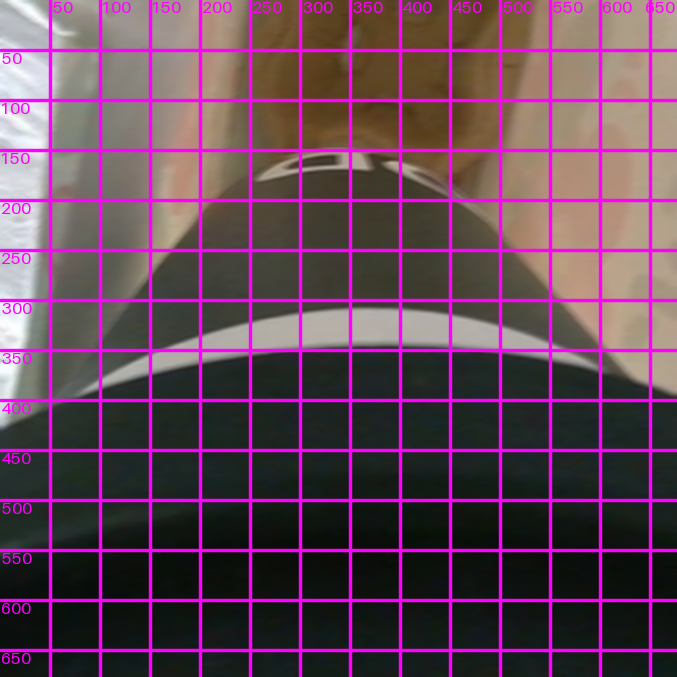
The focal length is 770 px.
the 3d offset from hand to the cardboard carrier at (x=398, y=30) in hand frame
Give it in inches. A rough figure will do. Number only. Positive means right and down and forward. [+1, -1, +9]
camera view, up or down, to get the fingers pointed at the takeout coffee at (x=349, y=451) up
